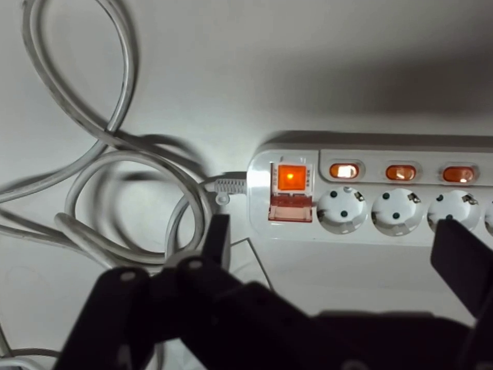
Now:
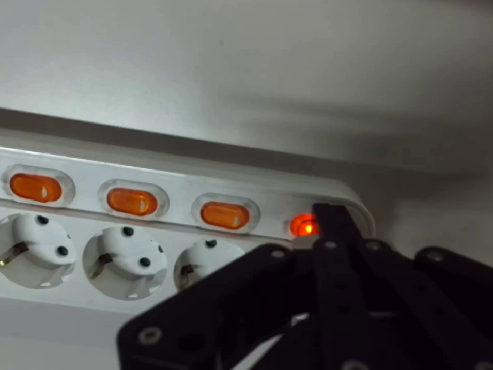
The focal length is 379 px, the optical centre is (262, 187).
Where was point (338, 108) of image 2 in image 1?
out of view
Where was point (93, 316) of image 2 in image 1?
hidden
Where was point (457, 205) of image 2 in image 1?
out of view
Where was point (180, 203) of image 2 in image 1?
out of view
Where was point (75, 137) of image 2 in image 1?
[444, 146]
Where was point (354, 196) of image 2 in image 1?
out of view
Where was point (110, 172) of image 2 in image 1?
out of view
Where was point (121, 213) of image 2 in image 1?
out of view
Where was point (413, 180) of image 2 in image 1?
out of view
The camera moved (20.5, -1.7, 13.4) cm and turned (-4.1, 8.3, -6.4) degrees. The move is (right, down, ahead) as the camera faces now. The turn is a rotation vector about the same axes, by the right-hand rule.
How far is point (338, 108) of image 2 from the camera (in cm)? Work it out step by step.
Same point in image 1: out of view, so can't triangulate
Depth ≈ 19.4 cm
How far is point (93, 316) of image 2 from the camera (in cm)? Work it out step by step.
Same point in image 1: hidden, so can't triangulate
Depth ≈ 23.2 cm
